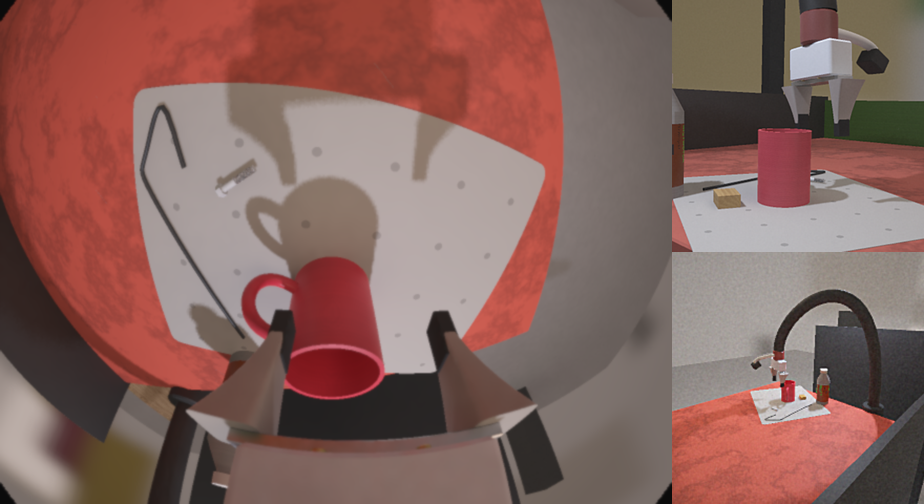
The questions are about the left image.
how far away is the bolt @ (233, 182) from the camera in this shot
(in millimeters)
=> approx. 167 mm
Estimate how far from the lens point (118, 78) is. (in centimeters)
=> approx. 11.9 cm
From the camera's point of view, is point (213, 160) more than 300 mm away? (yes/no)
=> no
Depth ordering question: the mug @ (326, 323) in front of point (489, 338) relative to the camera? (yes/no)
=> yes
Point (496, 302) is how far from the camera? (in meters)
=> approx. 0.245 m
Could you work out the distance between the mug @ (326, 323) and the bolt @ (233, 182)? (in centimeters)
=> approx. 11.6 cm
